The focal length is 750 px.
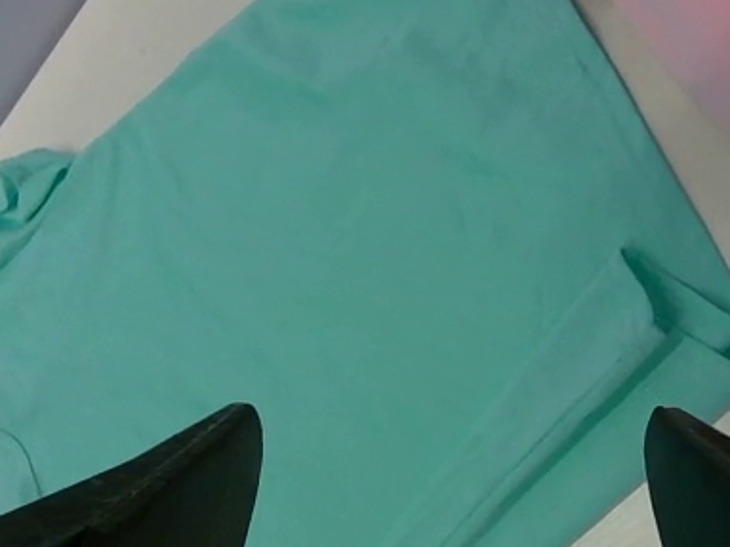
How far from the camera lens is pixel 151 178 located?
55.0cm

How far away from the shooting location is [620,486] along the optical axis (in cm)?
32.0

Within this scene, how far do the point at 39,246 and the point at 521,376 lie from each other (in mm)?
430

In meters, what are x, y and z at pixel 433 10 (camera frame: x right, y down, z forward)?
(0.039, -0.146, 0.423)

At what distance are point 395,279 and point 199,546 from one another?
0.978ft

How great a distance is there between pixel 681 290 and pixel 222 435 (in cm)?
24.6

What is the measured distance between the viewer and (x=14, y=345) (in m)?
0.62

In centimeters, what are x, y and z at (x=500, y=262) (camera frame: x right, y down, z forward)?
(6.8, -0.6, 37.3)

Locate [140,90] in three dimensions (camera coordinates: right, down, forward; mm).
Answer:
(-161, -132, 574)

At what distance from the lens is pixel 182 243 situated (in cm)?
52.0

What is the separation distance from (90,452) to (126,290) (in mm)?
118

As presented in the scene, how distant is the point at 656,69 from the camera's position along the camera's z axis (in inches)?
13.40

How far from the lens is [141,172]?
0.56 metres

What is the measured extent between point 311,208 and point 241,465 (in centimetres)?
32.2

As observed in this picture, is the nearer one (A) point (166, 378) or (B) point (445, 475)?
(B) point (445, 475)

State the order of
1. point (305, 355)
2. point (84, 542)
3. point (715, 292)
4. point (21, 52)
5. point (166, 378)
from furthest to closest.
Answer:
point (21, 52)
point (166, 378)
point (305, 355)
point (715, 292)
point (84, 542)

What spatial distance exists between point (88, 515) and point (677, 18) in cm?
25.6

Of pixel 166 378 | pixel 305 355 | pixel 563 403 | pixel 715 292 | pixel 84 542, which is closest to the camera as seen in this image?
pixel 84 542

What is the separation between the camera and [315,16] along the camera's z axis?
0.48 metres

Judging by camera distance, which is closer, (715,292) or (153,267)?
(715,292)

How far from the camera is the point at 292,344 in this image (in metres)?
0.45

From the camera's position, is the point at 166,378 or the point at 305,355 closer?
the point at 305,355

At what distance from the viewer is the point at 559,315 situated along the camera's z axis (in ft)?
1.15
